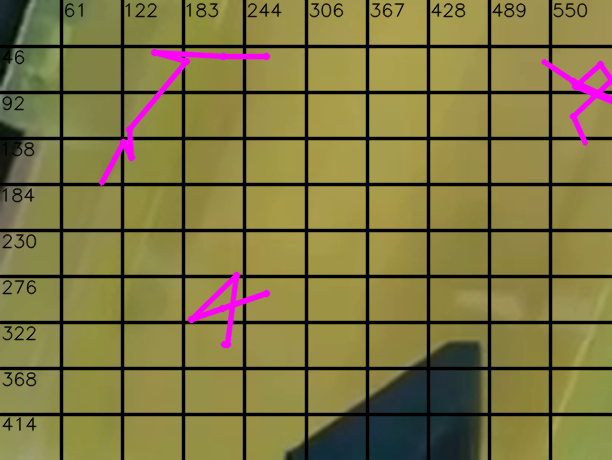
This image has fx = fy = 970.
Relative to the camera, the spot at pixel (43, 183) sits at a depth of 26.2 centimetres.
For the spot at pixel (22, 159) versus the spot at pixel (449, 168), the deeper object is the spot at pixel (22, 159).
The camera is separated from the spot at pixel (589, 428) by 21.4 centimetres.
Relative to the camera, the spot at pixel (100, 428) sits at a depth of 26.0 centimetres.
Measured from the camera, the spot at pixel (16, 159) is 26.3 centimetres away.
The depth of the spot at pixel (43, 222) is 26.3 centimetres.
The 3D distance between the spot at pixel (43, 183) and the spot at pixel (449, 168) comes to 10.2 centimetres.
